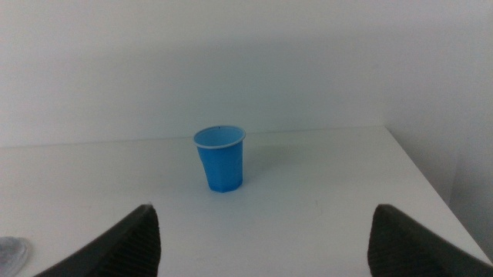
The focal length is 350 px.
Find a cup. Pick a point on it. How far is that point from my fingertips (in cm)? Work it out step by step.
Where the fingertips would meet: pixel (262, 234), depth ≈ 11.9 cm
Cup: pixel (221, 178), depth ≈ 46.9 cm
Ahead = object depth - fingertip depth = 46.9 - 11.9 = 35.0 cm
Right of the fingertips ≈ -3.4 cm
Down from the fingertips ≈ 1.9 cm
Total distance = √(ahead² + right² + down²) = √(35.0² + (-3.4)² + 1.9²) = 35.2 cm
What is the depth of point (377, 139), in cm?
60.6
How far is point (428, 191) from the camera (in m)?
0.448
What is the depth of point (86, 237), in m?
0.419
